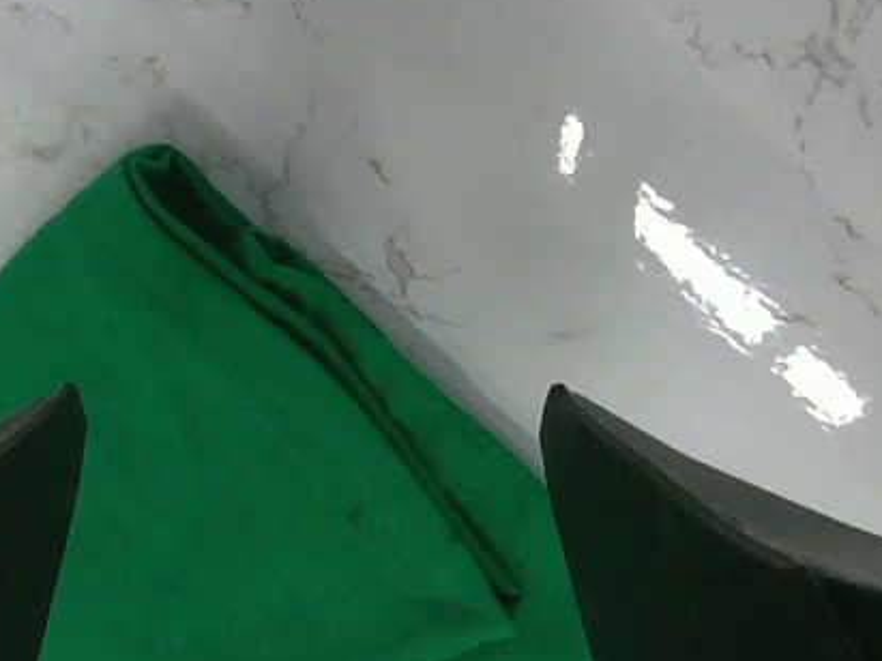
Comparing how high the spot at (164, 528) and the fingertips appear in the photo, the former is lower.
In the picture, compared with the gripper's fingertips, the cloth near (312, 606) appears lower.
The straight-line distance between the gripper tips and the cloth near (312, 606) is 84 mm.
